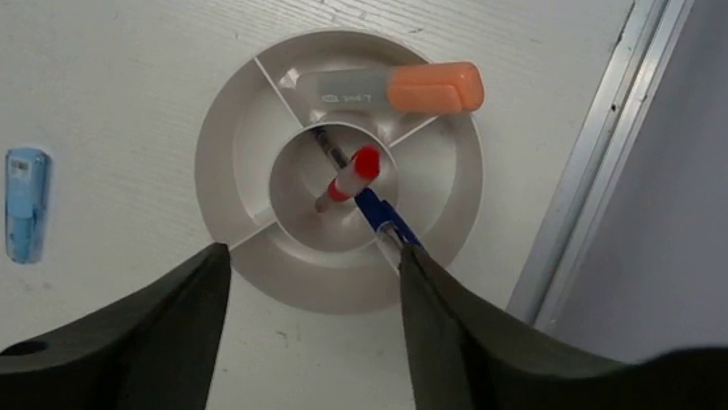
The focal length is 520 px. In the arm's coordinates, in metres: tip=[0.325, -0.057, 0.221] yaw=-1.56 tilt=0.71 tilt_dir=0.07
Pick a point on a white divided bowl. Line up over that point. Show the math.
White divided bowl: pixel (243, 144)
Going straight down, the gripper lands at: (343, 169)
Gap right in the picture ≈ -0.064 m
Gap up in the picture ≈ 0.018 m
Picture right, in the arm's axes = (cos(yaw), sin(yaw)) = (cos(-1.56), sin(-1.56)) = (0.011, -1.000)
Picture up, in the arm's axes = (-sin(yaw), cos(yaw)) = (1.000, 0.011)
Move = gap right × picture right + gap up × picture up = -0.064 × (0.011, -1.000) + 0.018 × (1.000, 0.011) = (0.017, 0.064) m
Goal = tip + move = (0.325, -0.057) + (0.017, 0.064) = (0.342, 0.007) m
Distance to move = √(0.017² + 0.064²) = 0.066 m
Already lined up (within 0.02 m)? 0.066 ≥ 0.02, so no
